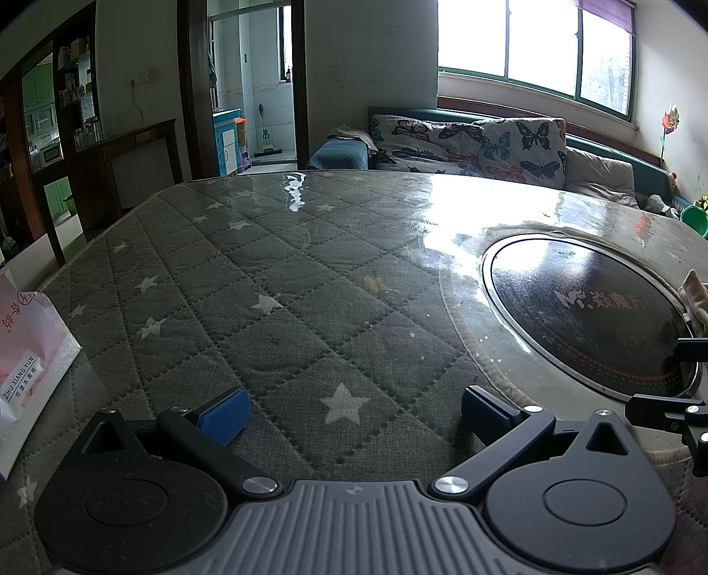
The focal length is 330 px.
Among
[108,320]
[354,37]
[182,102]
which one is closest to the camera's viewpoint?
[108,320]

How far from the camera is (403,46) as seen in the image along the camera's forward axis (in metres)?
1.398

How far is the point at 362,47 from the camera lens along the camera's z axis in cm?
141.6

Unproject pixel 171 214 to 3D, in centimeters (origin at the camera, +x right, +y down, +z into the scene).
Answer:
(-24.1, -12.8, 37.1)

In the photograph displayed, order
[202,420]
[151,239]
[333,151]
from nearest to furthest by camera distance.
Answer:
[202,420], [151,239], [333,151]

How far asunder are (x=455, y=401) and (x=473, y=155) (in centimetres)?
168.1

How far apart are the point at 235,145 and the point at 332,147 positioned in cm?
218.9

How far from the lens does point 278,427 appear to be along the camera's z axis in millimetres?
143

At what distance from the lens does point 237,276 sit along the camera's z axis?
0.245 metres

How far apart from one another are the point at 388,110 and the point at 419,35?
54.2 centimetres

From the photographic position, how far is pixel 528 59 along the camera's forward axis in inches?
69.26

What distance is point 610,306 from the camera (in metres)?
0.217

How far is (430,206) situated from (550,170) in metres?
1.623

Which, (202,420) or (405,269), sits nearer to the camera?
(202,420)

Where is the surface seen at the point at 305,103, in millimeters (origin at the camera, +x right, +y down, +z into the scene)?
(-289, -1217, 1627)

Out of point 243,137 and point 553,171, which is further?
point 243,137

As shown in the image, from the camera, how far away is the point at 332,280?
24.0cm

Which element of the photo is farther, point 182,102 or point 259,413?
point 182,102

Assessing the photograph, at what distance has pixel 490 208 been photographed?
0.371 meters

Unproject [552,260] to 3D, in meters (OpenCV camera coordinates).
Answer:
(0.190, -0.049, 0.273)

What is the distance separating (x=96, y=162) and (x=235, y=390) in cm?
180.0

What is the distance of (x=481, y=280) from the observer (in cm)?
24.2

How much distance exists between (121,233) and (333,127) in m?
1.678
